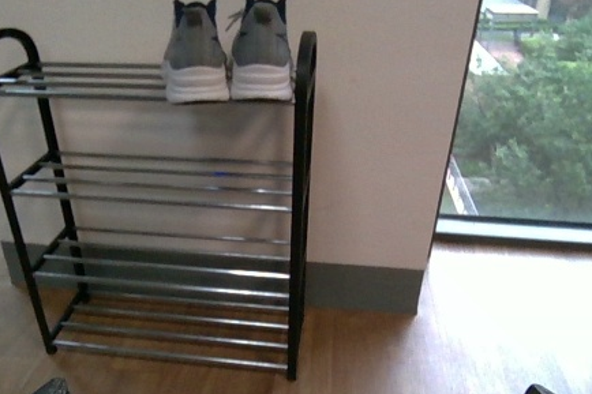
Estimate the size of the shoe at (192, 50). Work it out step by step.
Real size ≈ 12.5 cm
Endpoints: (189, 3), (196, 101)
Size in pixels = √((196 − 189)² + (101 − 3)²) = 98 px
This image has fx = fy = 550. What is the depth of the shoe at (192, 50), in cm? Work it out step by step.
Distance = focal length × real size ÷ size in pixels = 550 × 12.5 ÷ 98 = 70.2 cm
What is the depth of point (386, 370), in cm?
93.1
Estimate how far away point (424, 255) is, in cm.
101.4
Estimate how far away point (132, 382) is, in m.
0.921
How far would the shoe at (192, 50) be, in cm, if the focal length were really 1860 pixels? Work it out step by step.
Distance = focal length × real size ÷ size in pixels = 1860 × 12.5 ÷ 98 = 237.2 cm
